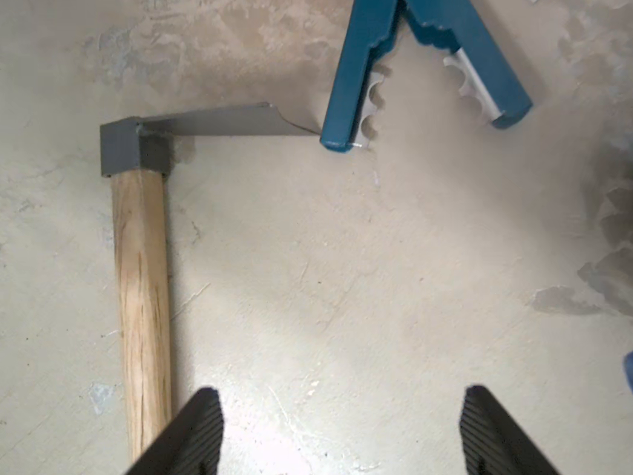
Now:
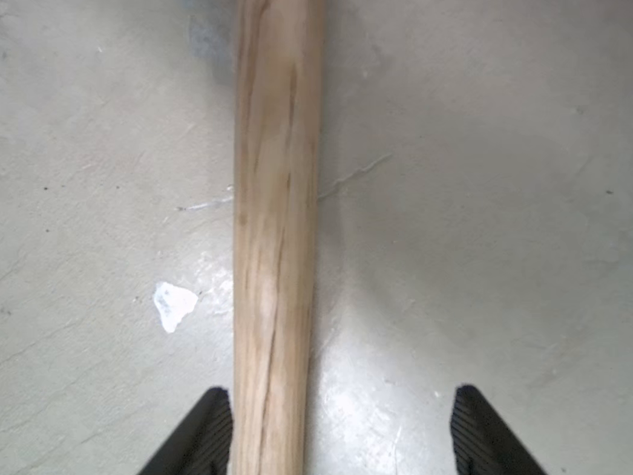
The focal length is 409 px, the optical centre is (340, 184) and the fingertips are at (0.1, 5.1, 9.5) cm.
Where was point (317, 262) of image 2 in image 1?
[176, 352]
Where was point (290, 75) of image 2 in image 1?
[138, 257]
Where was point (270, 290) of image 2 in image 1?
[138, 371]
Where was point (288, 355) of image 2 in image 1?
[151, 407]
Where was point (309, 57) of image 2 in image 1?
[149, 244]
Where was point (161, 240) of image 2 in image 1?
[92, 357]
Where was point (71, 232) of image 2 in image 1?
[42, 362]
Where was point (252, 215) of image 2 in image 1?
[126, 332]
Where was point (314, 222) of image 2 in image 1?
[168, 329]
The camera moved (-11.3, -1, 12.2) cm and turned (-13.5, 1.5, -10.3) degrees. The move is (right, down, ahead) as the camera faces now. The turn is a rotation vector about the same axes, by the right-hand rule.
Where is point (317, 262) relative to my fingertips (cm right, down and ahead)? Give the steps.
In image 1: (176, 352)
Lens distortion: small
Without the rotation = (176, 352) rotated by (13.5, -1.5, 10.3) degrees = (155, 219)
Shift in x = 155 - 317 = -162 px
Pixels from centre = 155 - 340 = -185 px
Depth = (focal length * move right - pixels from centre * move ahead) / shift = (409 * (-11.3) - (-185) * 12.2) / (-162) = (-4621.7 - (-2257)) / (-162) = -2364.7 / (-162) = 14.6 cm
Right of the camera ≈ -0.8 cm
Down from the camera ≈ 2.6 cm
From the fingertips = (right, down, depth) - fingertips = (-0.8, 2.6, 14.6) - (0.1, 5.1, 9.5) = (-0.9, -2.5, 5.1) cm
Would the fingertips close on that exact spot? no
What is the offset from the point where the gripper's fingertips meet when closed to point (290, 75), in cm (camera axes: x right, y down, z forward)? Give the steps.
In image 1: (138, 257)
Lens distortion: small
Without the rotation = (138, 257) rotated by (13.5, -1.5, 10.3) degrees = (124, 122)
Shift in x = 124 - 290 = -166 px
Pixels from centre = 124 - 340 = -216 px
Depth = (focal length * move right - pixels from centre * move ahead) / shift = (409 * (-11.3) - (-216) * 12.2) / (-166) = (-4621.7 - (-2635.2)) / (-166) = -1986.5 / (-166) = 12.0 cm
Right of the camera ≈ -1.5 cm
Down from the camera ≈ -2.9 cm
From the fingertips = (right, down, depth) - fingertips = (-1.5, -2.9, 12.0) - (0.1, 5.1, 9.5) = (-1.6, -8.0, 2.5) cm
Would the fingertips close on that exact spot? no
